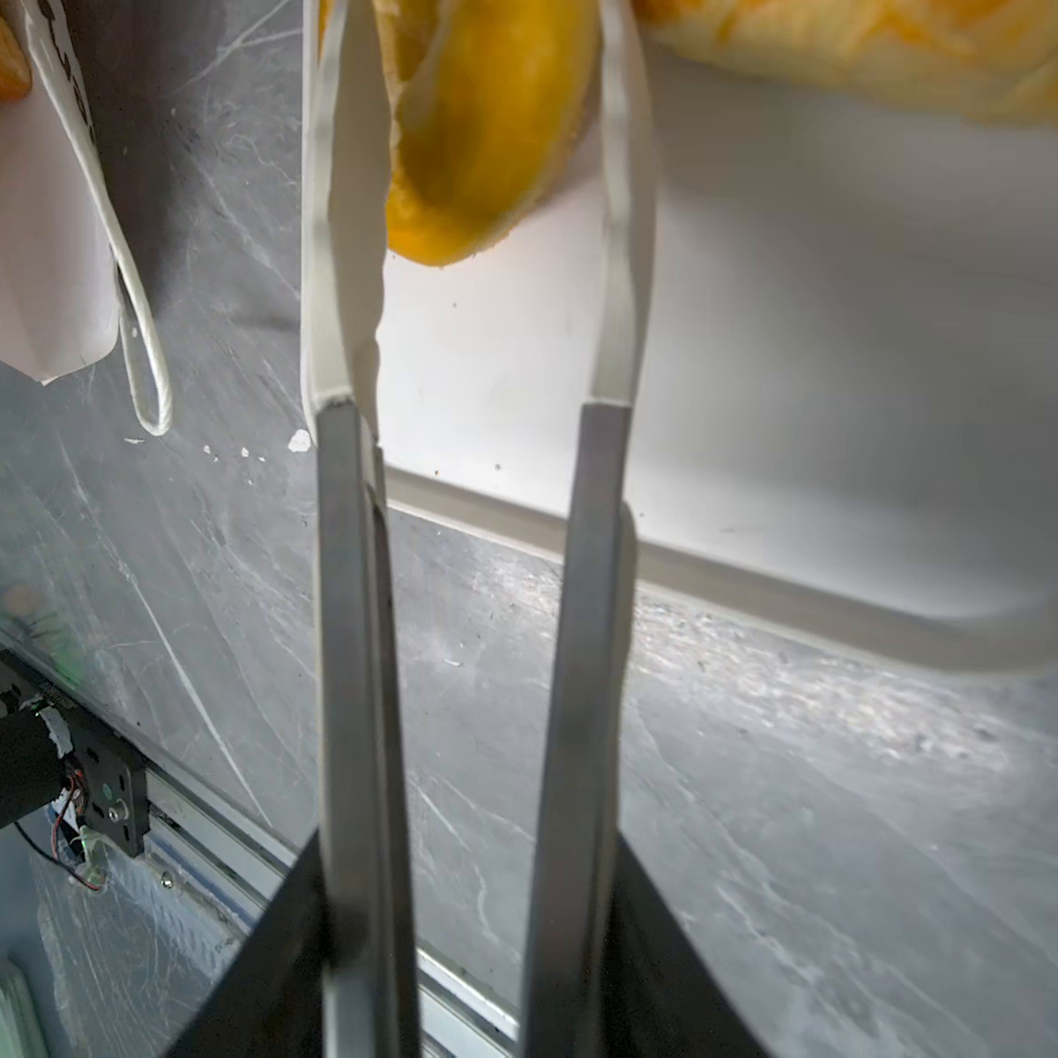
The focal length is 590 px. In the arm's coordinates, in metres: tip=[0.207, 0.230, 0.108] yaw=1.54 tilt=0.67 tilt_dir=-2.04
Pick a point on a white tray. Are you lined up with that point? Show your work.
White tray: at (956, 402)
Going straight down, the gripper lands at: (652, 642)
Offset right in the image ≈ 0.059 m
Offset up in the image ≈ 0.065 m
Image right, in the arm's axes = (cos(yaw), sin(yaw)) = (cos(1.54), sin(1.54)) = (0.031, 1.000)
Image up, in the arm's axes = (-sin(yaw), cos(yaw)) = (-1.000, 0.031)
Move = offset right × image right + offset up × image up = 0.059 × (0.031, 1.000) + 0.065 × (-1.000, 0.031) = (-0.063, 0.061) m
Target = tip + move = (0.207, 0.230) + (-0.063, 0.061) = (0.144, 0.291) m
Length of the move = √((-0.063)² + 0.061²) = 0.088 m
Lined up (within 0.02 m)? 0.088 ≥ 0.02, so no
